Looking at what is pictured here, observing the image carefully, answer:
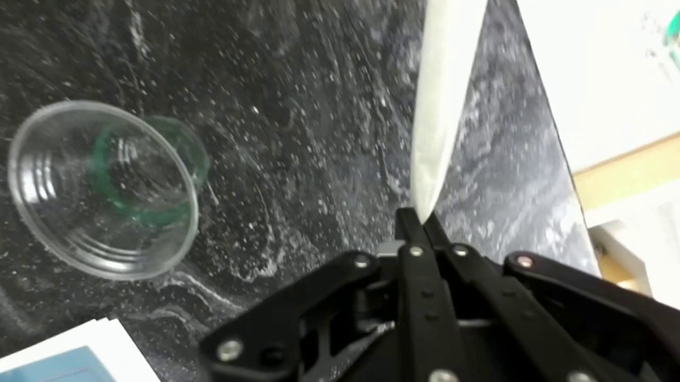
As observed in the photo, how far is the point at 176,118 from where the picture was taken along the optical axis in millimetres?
268

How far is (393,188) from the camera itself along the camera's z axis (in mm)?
269

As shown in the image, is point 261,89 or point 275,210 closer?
point 261,89

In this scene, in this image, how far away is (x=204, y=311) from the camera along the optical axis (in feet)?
1.045

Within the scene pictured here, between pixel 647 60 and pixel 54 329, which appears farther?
pixel 54 329

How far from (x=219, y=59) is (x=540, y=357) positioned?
24.3 cm

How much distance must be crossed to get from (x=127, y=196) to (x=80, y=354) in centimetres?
13.7

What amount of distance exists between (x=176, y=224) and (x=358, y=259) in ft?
0.584

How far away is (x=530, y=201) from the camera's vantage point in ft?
0.857

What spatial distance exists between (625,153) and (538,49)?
8.9 cm

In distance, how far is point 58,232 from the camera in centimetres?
22.4

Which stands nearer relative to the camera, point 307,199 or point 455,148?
point 455,148

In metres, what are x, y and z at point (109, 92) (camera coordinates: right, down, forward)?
(-0.160, -0.069, 0.267)

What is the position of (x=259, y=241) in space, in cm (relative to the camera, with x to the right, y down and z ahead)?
(-6.3, 3.7, 29.3)

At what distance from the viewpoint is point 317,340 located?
10.2 centimetres

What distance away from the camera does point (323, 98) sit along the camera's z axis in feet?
0.831

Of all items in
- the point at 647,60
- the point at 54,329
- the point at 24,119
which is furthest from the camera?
the point at 54,329

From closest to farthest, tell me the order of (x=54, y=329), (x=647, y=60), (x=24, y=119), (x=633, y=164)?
1. (x=647, y=60)
2. (x=633, y=164)
3. (x=24, y=119)
4. (x=54, y=329)

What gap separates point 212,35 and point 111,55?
0.072m

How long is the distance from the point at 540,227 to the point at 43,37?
1.173 ft

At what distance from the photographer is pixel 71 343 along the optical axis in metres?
0.304

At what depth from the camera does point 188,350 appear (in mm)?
332

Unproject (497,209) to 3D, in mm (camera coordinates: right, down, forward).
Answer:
(105, 12, 265)
